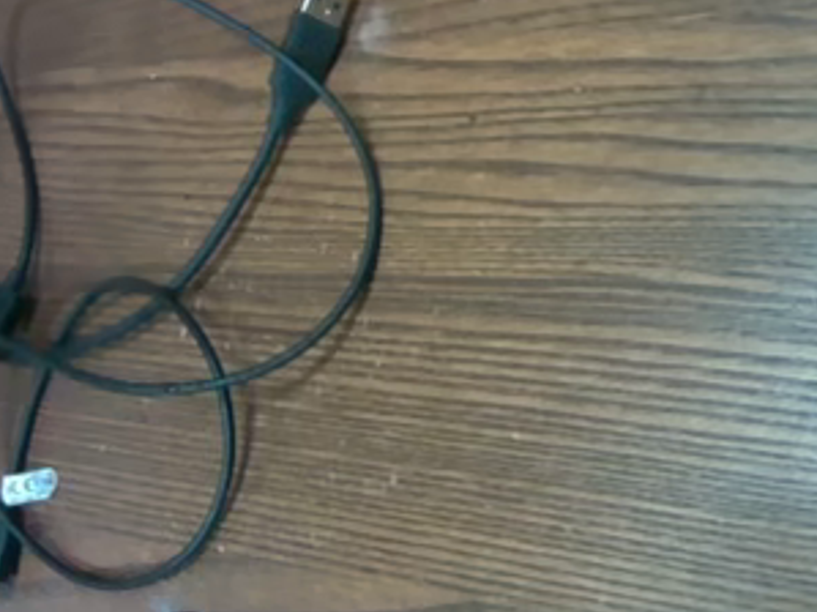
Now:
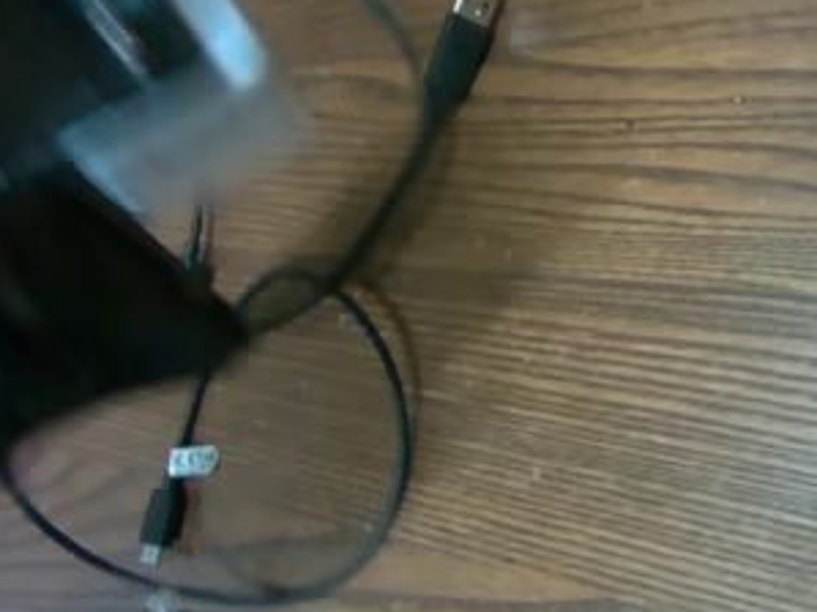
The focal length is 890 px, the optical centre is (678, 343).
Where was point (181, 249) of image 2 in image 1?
[7, 267]
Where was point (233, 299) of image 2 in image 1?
[61, 316]
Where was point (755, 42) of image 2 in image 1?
[593, 31]
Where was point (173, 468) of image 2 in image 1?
[8, 497]
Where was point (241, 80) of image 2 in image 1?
moved
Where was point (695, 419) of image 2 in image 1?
[550, 413]
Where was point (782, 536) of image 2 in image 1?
[641, 524]
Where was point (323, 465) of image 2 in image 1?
[169, 487]
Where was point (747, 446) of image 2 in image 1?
[602, 437]
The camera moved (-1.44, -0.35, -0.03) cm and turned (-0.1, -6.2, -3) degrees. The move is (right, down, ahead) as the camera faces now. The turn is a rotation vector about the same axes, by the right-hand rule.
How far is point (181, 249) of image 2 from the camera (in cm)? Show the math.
Match in image 1: (7, 267)
Lens distortion: too large to triangulate
Estimated depth ~ 35.3 cm
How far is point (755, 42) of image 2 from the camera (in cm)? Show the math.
Match in image 1: (593, 31)
Lens distortion: small
Without the rotation = (593, 31) rotated by (0.1, 6.2, 3) degrees = (706, 29)
Parallax in x = 706 - 755 = -49 px
Pixels from centre = 706 - 678 = 28 px
Depth = (focal length * move right - pixels from centre * move ahead) / parallax = (890 * (-1.44) - 28 * (-0.03)) / (-49) = (-1281.6 - (-0.84)) / (-49) = -1280.76 / (-49) = 26.1 cm
